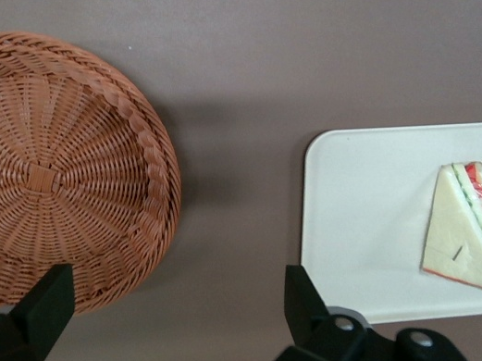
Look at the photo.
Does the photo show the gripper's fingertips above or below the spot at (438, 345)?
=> Above
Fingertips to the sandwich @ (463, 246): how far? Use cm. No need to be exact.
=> 38 centimeters
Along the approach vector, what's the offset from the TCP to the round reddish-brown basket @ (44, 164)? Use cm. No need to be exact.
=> 22 centimeters
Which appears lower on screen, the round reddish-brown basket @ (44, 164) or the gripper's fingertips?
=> The gripper's fingertips
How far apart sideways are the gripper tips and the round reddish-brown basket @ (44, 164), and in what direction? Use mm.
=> Left: 160 millimeters
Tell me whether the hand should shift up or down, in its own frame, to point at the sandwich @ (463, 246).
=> Down
